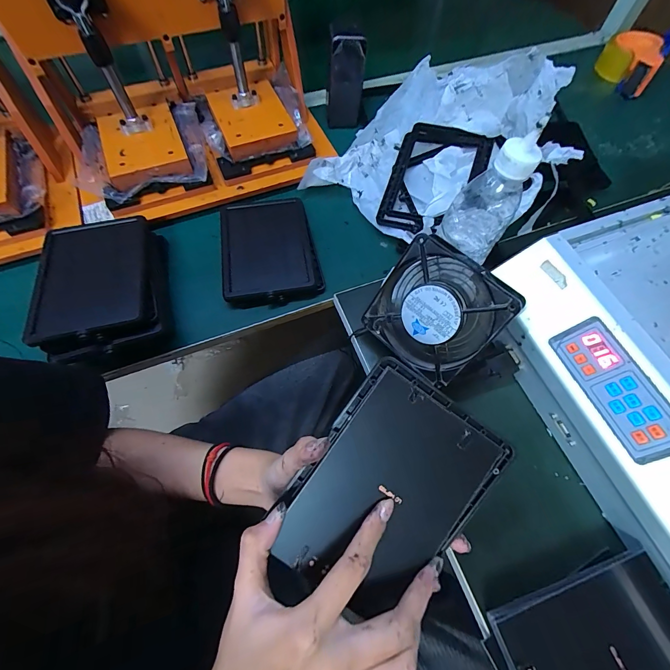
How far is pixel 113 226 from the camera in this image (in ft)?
1.396

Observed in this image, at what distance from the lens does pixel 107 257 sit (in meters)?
0.415

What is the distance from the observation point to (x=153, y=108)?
0.498m

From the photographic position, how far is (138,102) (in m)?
0.518

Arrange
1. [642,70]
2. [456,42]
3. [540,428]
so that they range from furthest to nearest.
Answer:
[456,42], [642,70], [540,428]

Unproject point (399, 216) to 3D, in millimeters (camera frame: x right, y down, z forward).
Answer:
(91, -168, 476)

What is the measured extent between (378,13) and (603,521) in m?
1.281

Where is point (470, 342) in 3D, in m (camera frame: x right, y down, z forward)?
(0.147, 0.008, 0.366)

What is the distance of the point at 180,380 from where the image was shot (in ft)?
3.843

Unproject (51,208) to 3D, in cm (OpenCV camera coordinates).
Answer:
(-39.1, -17.5, 46.6)

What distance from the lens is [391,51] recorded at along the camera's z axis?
1058mm

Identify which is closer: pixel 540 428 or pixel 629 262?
pixel 629 262

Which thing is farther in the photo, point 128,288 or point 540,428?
point 128,288

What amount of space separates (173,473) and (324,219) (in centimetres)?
37.9

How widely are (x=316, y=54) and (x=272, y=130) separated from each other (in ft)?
1.144

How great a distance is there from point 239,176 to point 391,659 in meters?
0.546

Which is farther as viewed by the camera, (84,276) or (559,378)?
(84,276)

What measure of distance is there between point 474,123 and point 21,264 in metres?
0.655

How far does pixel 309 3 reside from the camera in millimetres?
863

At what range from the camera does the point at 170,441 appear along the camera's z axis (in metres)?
0.338

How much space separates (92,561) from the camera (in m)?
0.357

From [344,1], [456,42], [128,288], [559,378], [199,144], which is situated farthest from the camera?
[456,42]

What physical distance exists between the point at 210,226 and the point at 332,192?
0.620 ft
